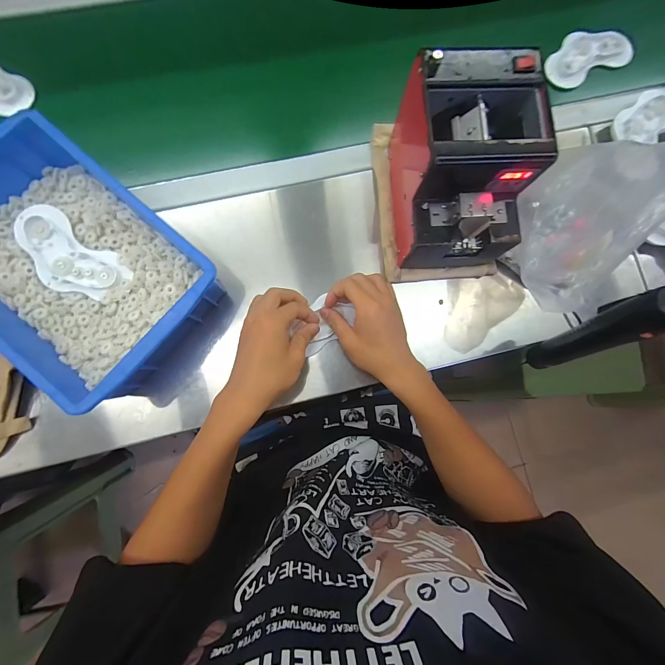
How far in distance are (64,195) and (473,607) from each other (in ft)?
1.955

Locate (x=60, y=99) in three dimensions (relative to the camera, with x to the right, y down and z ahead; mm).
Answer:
(-406, -348, 464)

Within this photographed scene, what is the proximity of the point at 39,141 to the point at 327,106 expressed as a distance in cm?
44.7

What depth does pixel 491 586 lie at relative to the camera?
0.756 ft

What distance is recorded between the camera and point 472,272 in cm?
43.4

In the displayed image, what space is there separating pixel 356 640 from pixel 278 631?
50mm

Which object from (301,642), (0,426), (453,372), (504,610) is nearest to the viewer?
(301,642)

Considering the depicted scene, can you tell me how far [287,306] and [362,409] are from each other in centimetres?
27.6

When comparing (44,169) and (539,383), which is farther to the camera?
(539,383)

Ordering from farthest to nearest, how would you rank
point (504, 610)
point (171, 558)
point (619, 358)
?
point (619, 358)
point (171, 558)
point (504, 610)

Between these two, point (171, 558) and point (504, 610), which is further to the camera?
point (171, 558)

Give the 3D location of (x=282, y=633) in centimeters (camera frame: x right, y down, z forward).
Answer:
(-3.1, 18.7, 19.3)

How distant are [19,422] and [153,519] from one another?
0.738 feet

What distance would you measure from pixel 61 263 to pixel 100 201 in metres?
0.091

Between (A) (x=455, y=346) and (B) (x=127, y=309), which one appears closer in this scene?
(B) (x=127, y=309)

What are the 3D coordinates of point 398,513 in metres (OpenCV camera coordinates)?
(0.069, 0.188, 0.324)

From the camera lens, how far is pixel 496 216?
0.361m

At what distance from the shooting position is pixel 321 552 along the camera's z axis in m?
0.260

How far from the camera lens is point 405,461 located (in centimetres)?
44.2

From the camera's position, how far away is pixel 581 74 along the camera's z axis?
503 mm

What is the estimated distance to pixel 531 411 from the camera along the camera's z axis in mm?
1710

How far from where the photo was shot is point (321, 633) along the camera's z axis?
19.7cm

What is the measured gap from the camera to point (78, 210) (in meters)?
0.396
